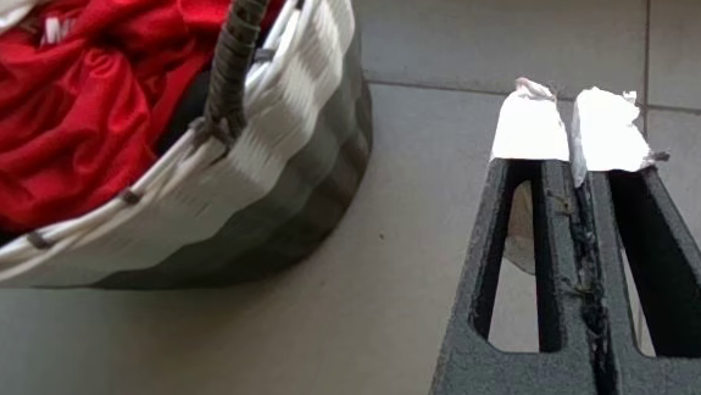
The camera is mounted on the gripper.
Q: What depth does the camera see point (87, 124) at, in meters? Just the number.
A: 0.37
Q: What's the depth to point (404, 15), in meters? Just the number.
A: 0.75
Q: Point (410, 206) is it farther from camera than point (346, 92)?
A: yep
Q: Need depth of point (445, 205) from the camera. Measure in meters. Just the number.
A: 0.70
Q: please estimate depth for point (295, 176)
Measure in meters. Just the number.
A: 0.52
